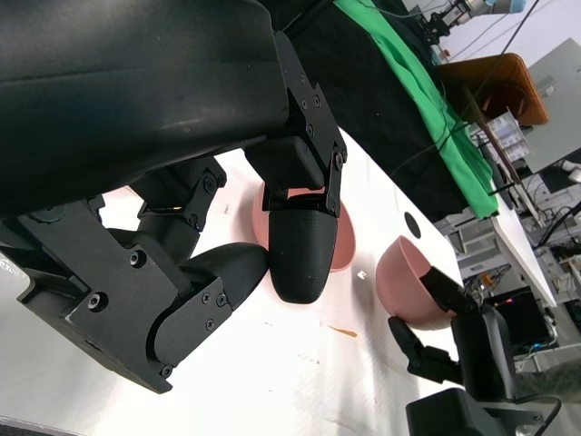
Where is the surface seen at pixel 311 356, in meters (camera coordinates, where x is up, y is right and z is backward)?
(-0.129, 0.015, -0.335)

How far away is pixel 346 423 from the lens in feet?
1.080

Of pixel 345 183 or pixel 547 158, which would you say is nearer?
pixel 345 183

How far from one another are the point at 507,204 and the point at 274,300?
1617 millimetres

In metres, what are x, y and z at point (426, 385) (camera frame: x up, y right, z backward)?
(-0.218, 0.170, -0.465)

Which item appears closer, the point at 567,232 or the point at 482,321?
the point at 482,321

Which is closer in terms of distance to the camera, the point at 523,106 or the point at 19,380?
the point at 19,380

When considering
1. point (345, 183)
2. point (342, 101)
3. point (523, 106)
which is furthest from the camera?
point (523, 106)

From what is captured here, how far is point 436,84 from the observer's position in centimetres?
111.2

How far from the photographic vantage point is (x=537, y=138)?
1.437m

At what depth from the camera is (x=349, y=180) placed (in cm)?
58.6

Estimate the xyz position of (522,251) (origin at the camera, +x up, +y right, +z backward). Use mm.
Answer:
(-133, 909, -1429)

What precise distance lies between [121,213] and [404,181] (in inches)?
36.69

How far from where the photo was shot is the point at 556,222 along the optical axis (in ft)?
7.996

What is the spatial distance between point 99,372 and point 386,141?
2.965ft

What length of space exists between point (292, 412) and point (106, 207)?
213 mm

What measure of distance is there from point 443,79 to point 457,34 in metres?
0.650

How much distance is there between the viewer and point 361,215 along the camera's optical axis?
0.561 m

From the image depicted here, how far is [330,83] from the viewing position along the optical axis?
919mm

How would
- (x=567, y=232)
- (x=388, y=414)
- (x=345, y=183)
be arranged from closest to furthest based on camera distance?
(x=388, y=414) → (x=345, y=183) → (x=567, y=232)

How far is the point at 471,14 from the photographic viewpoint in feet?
4.145

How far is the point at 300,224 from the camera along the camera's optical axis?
13.2cm

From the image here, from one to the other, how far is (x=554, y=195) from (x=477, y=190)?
68.64 inches
